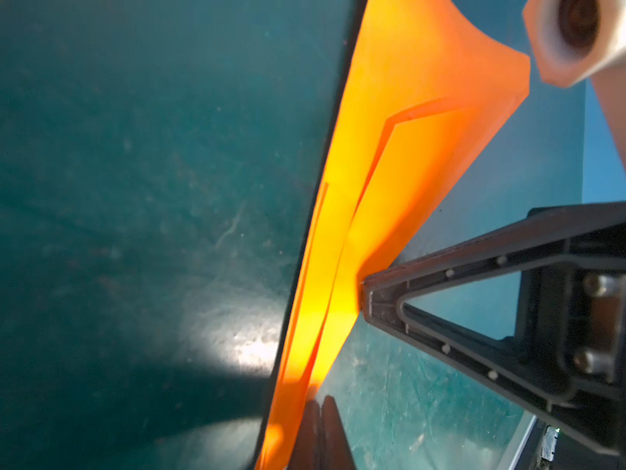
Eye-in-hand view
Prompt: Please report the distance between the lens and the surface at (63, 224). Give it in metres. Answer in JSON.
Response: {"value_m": 0.055}

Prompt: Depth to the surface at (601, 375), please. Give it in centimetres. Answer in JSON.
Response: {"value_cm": 7.0}

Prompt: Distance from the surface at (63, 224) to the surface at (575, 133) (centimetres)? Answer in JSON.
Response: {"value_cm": 51.2}

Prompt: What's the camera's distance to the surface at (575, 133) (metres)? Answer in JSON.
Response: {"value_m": 0.346}

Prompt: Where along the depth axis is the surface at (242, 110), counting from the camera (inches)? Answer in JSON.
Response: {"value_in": 3.0}

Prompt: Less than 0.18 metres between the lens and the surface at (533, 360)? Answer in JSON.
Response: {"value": true}

